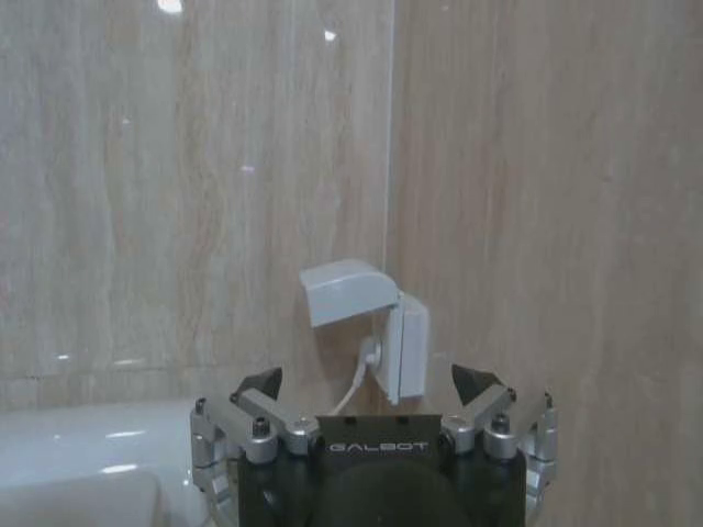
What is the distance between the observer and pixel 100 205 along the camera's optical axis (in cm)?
46.6

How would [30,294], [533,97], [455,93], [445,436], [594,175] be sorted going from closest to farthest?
[445,436]
[594,175]
[533,97]
[455,93]
[30,294]

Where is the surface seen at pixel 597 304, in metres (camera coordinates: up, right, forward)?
(-0.017, 0.160, 0.233)

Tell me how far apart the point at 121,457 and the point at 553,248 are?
401 mm

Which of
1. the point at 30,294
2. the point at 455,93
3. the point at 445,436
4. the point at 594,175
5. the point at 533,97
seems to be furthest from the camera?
the point at 30,294

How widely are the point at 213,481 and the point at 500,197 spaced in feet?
0.938

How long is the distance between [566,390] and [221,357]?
43.4 centimetres

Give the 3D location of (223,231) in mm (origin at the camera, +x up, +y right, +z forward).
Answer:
(43, -189, 511)

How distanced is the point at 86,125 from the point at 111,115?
3.1 cm

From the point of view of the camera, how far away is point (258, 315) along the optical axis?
0.529m

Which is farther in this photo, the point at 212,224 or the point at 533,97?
the point at 212,224

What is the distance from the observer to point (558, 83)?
10.40 inches

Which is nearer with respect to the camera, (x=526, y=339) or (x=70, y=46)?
(x=526, y=339)

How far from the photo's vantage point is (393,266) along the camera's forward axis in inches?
21.97

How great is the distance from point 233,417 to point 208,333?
1.323 ft

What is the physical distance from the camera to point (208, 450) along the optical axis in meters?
0.154

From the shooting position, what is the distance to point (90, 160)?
462 mm

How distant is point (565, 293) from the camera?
0.842ft

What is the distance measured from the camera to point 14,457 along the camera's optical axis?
327 mm

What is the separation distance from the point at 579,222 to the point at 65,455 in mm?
462

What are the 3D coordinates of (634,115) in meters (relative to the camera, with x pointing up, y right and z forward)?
(0.070, 0.168, 0.212)

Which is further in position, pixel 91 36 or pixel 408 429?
pixel 91 36

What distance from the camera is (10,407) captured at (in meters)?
0.445
